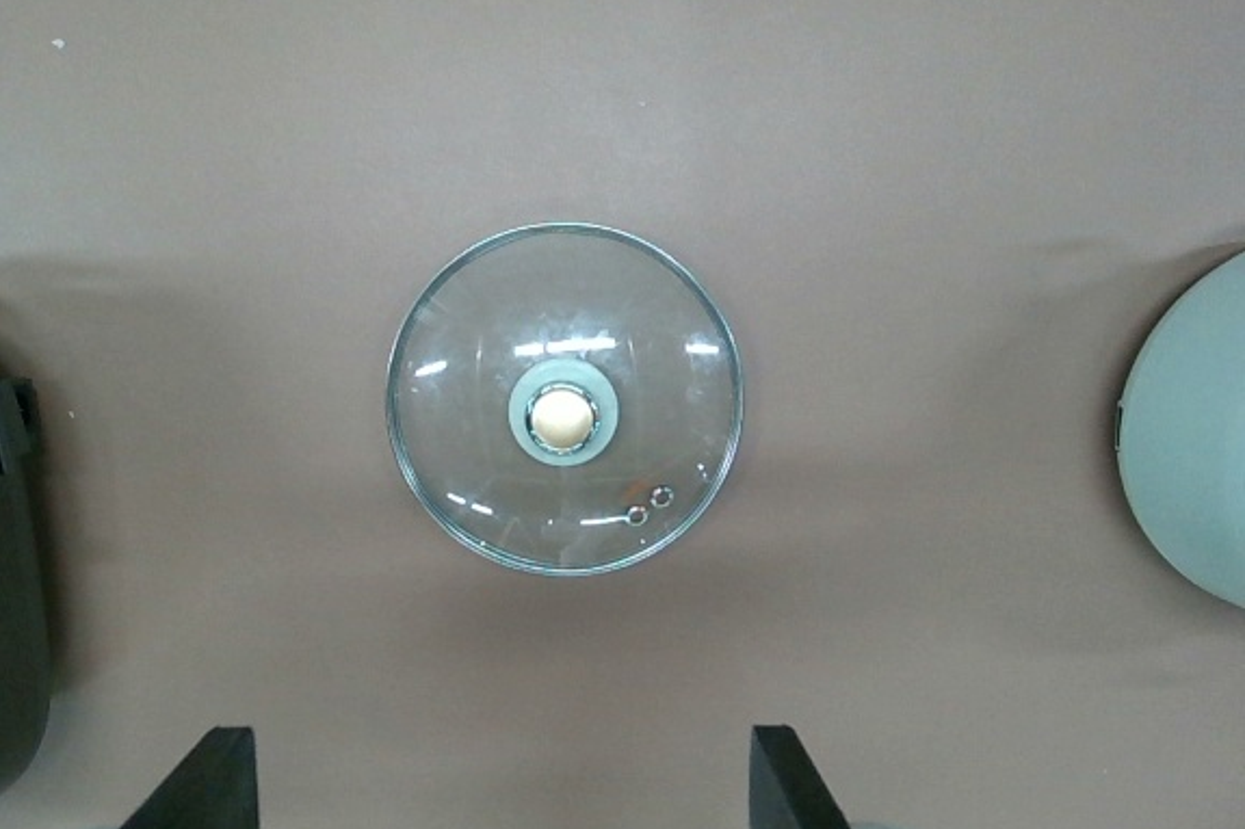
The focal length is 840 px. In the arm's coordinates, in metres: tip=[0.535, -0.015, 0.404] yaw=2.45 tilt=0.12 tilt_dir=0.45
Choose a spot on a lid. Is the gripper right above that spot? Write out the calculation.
Lid: at (568, 397)
Spot straight below the gripper: (571, 416)
Offset right in the picture ≈ -0.002 m
Offset up in the picture ≈ 0.012 m
Picture right, in the arm's axes = (cos(yaw), sin(yaw)) = (cos(2.45), sin(2.45)) = (-0.770, 0.638)
Picture up, in the arm's axes = (-sin(yaw), cos(yaw)) = (-0.638, -0.770)
Move = offset right × picture right + offset up × picture up = -0.002 × (-0.770, 0.638) + 0.012 × (-0.638, -0.770) = (-0.006, -0.011) m
Goal = tip + move = (0.535, -0.015) + (-0.006, -0.011) = (0.529, -0.026) m
Distance to move = √((-0.006)² + (-0.011)²) = 0.013 m
Lined up (within 0.02 m)? 0.013 < 0.02, so yes
